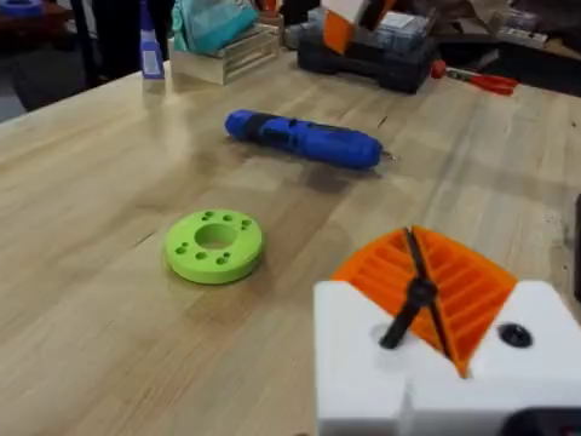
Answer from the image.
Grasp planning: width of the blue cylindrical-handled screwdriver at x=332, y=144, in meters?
0.044
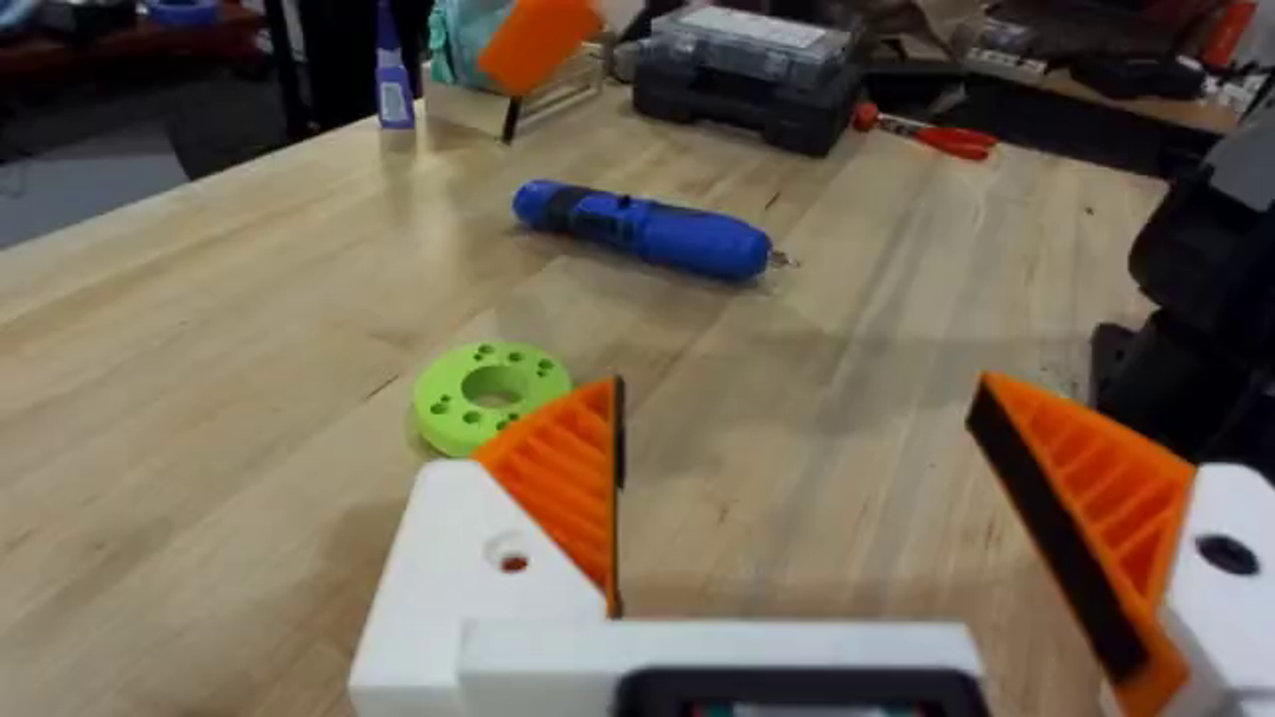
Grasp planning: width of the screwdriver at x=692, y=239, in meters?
0.044
